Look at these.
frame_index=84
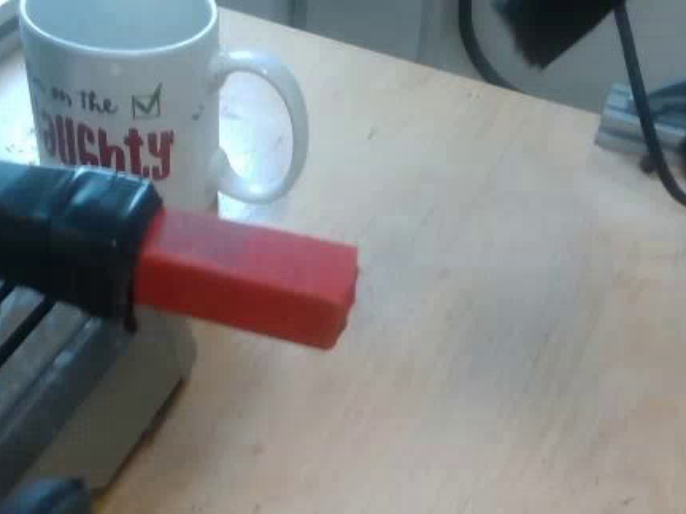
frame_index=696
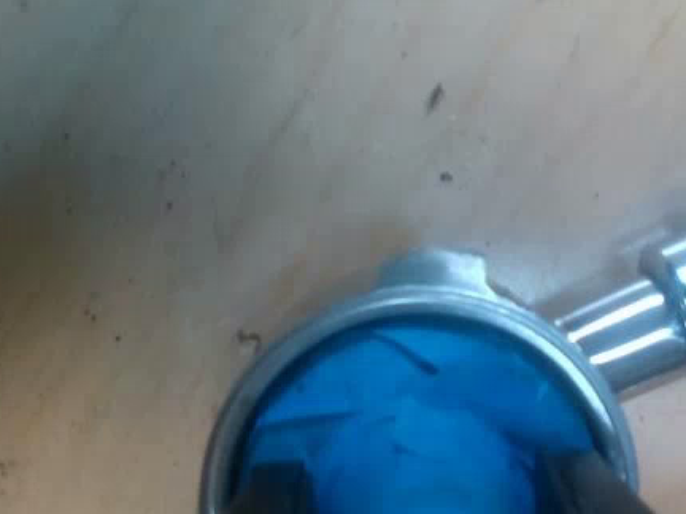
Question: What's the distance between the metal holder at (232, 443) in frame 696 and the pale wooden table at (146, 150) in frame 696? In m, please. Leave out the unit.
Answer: 0.055

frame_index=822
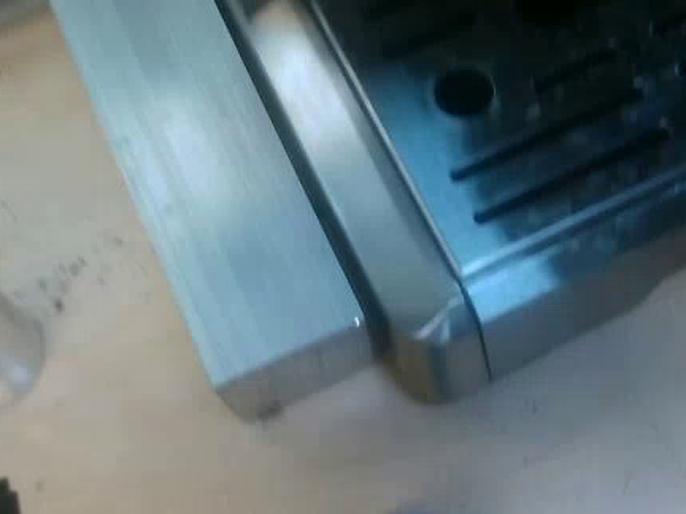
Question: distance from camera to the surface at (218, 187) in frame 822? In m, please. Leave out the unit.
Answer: 0.311

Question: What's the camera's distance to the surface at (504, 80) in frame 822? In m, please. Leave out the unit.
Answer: 0.308

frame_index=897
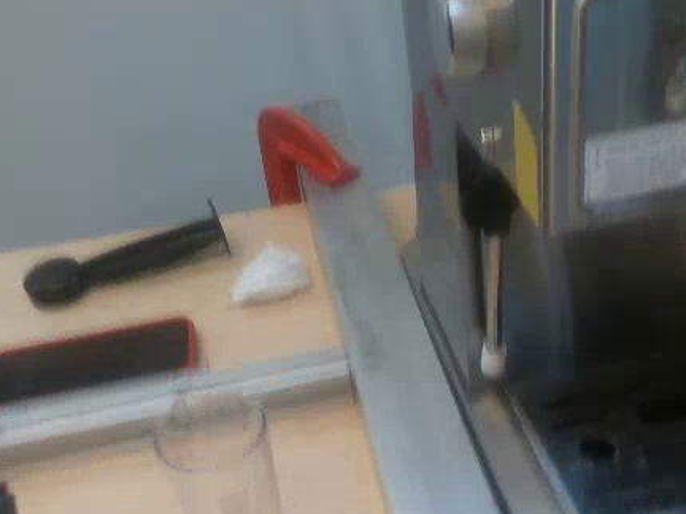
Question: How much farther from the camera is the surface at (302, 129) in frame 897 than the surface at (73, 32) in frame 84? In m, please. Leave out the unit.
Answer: 0.342

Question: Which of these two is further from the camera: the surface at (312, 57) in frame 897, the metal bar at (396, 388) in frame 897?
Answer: surface at (312, 57) in frame 897

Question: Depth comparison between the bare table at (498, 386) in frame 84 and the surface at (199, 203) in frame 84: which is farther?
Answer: surface at (199, 203) in frame 84

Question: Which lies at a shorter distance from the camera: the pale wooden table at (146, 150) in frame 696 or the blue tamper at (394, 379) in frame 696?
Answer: blue tamper

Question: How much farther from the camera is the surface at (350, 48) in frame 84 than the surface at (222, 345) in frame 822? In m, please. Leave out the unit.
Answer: 0.320

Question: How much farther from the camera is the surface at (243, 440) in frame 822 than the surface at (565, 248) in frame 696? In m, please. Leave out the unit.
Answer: 0.182

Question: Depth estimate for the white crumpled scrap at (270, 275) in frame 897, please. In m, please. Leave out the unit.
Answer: 0.726

